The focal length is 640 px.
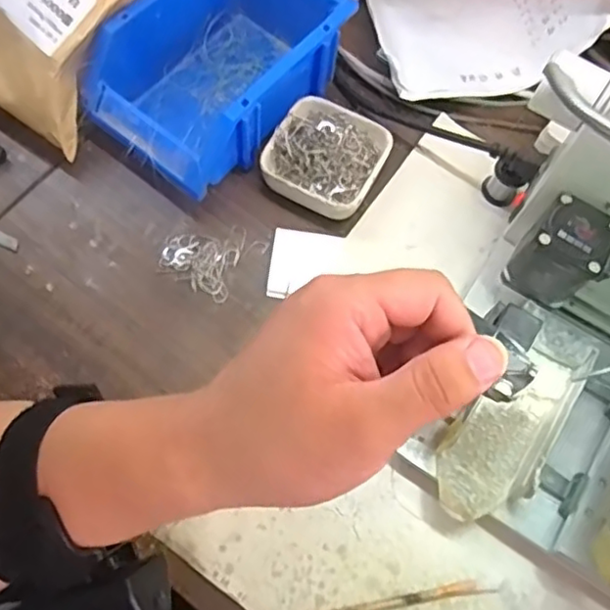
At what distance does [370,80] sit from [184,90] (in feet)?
0.497

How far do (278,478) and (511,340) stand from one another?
0.147 meters

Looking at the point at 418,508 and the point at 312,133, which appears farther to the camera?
the point at 312,133

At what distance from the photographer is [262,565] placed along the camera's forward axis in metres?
0.394

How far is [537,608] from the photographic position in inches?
15.47

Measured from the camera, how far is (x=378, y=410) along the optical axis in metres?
0.230

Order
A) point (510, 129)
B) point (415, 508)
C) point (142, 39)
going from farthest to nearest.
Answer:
1. point (510, 129)
2. point (142, 39)
3. point (415, 508)

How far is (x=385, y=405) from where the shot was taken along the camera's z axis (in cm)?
23.0

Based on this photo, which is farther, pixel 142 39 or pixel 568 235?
pixel 142 39

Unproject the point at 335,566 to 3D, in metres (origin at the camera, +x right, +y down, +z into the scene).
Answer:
(0.019, 0.159, 0.395)

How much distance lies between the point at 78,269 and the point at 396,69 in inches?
11.07

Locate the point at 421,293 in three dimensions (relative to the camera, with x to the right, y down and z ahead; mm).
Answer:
(45, -5, 244)

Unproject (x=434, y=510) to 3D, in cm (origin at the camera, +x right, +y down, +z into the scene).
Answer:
(8.2, 13.0, 41.0)

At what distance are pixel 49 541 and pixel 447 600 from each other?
0.794ft

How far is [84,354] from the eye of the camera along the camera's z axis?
437 mm

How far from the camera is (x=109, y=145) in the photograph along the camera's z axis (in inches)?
19.83

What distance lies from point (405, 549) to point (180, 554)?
5.44 inches

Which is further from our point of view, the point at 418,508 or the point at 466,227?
the point at 466,227

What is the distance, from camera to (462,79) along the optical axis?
0.520 metres

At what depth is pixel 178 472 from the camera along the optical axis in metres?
0.245

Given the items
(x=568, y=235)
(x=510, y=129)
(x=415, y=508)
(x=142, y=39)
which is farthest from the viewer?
(x=510, y=129)

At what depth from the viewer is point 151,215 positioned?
472 millimetres

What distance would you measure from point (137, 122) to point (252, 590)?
322 millimetres
